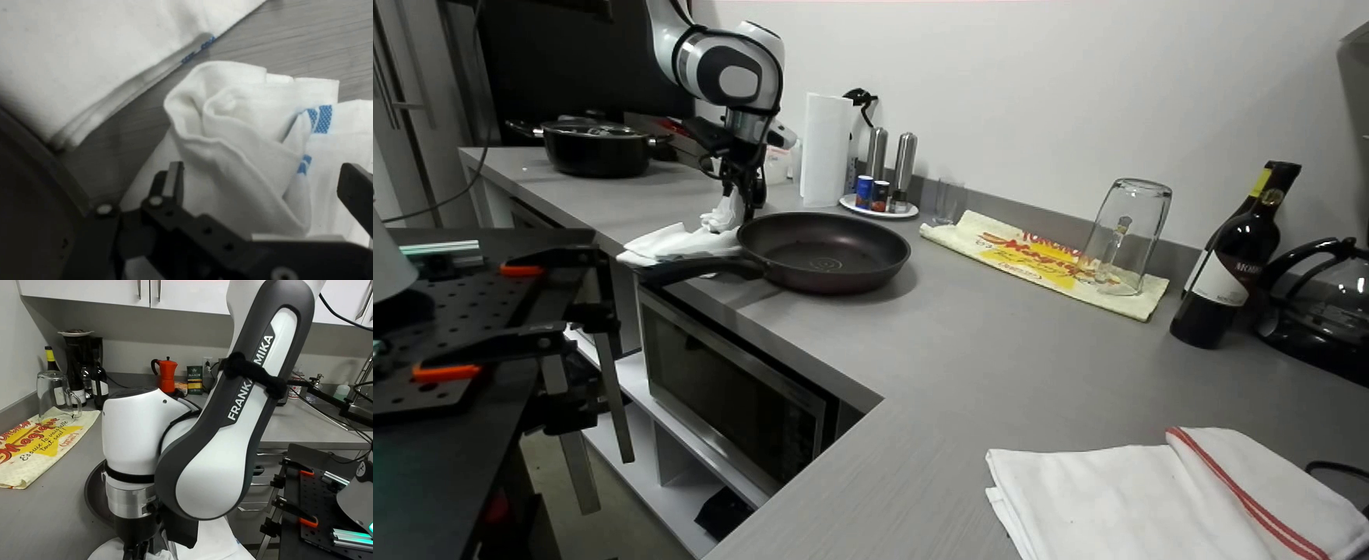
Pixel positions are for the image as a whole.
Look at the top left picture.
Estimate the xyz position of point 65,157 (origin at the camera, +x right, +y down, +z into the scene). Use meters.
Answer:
(-0.075, 0.011, 0.182)

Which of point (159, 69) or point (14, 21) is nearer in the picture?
point (14, 21)

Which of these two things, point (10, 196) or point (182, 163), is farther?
point (10, 196)

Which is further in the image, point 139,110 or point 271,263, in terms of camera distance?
point 139,110

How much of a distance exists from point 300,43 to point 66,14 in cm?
13.4

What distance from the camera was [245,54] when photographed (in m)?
0.176

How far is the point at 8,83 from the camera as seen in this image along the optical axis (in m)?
0.131

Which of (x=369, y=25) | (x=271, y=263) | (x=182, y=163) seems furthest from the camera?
(x=369, y=25)

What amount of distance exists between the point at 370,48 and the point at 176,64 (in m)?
0.130

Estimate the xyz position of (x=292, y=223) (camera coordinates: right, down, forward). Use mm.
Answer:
(53, 42, 140)

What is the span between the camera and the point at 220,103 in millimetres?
155

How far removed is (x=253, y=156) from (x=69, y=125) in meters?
0.092

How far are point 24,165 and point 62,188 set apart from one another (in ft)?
0.191

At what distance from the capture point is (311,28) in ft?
0.575

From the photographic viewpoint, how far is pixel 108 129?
180mm

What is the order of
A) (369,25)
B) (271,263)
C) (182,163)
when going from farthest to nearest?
(369,25) → (182,163) → (271,263)

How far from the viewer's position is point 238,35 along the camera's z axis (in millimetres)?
172

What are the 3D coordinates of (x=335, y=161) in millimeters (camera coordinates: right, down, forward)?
(94, 13, 175)

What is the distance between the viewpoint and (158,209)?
0.111 m

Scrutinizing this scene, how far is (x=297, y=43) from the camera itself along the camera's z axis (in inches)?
6.96

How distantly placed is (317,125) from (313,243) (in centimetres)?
9.4

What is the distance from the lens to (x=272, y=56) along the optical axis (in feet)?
0.582

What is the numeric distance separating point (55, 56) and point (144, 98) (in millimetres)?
55
